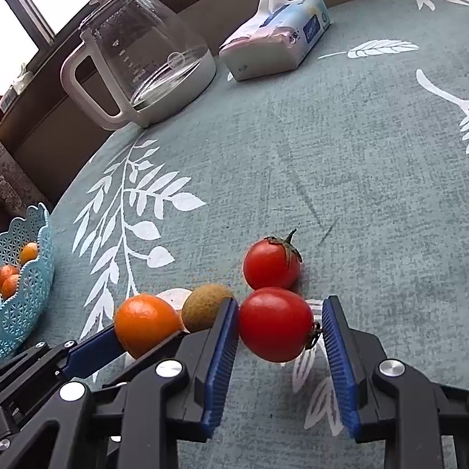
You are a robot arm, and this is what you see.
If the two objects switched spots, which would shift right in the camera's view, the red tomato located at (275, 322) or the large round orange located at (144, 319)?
The large round orange

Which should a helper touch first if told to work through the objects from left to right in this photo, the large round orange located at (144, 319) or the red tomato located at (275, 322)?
The large round orange

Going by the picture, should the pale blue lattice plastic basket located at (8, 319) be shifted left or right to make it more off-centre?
Left

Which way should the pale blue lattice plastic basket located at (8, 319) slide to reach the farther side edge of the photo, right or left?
Right

